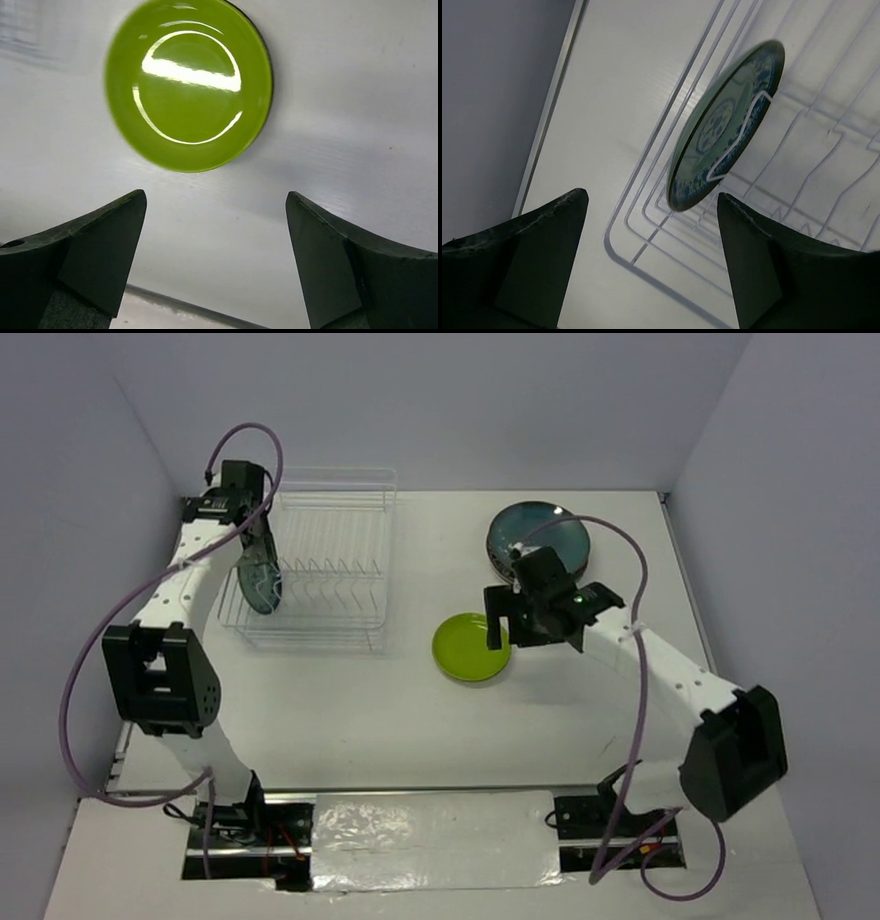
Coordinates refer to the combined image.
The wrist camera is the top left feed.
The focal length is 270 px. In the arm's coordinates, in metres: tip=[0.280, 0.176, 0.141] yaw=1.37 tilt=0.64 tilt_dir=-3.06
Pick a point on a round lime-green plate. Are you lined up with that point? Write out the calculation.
Round lime-green plate: at (188, 82)
Going straight down, the gripper lands at: (242, 155)
Offset right in the picture ≈ -0.055 m
Offset up in the picture ≈ 0.064 m
Picture right, in the arm's axes = (cos(yaw), sin(yaw)) = (cos(1.37), sin(1.37)) = (0.199, 0.980)
Picture up, in the arm's axes = (-sin(yaw), cos(yaw)) = (-0.980, 0.199)
Move = offset right × picture right + offset up × picture up = -0.055 × (0.199, 0.980) + 0.064 × (-0.980, 0.199) = (-0.074, -0.041) m
Target = tip + move = (0.280, 0.176) + (-0.074, -0.041) = (0.206, 0.135) m
Length of the move = √((-0.074)² + (-0.041)²) = 0.085 m
Lined up (within 0.02 m)? 0.085 ≥ 0.02, so no
